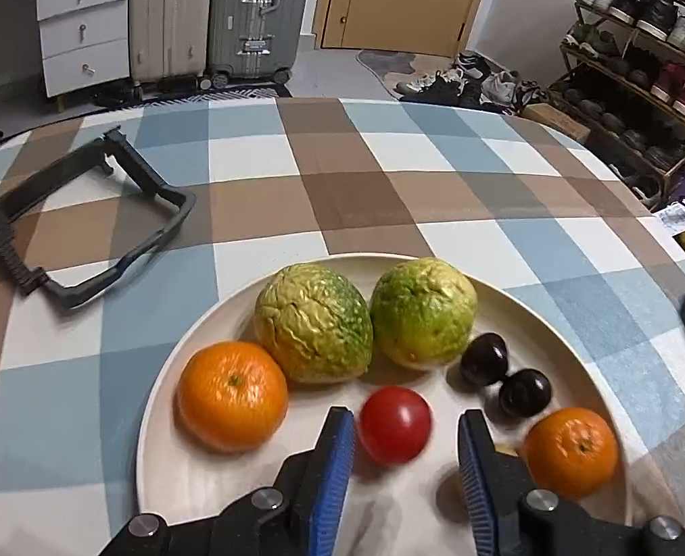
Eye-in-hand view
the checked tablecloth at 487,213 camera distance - 29 cm.
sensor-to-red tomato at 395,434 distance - 14 cm.
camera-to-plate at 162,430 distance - 14 cm.
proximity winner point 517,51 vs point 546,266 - Point 546,266.
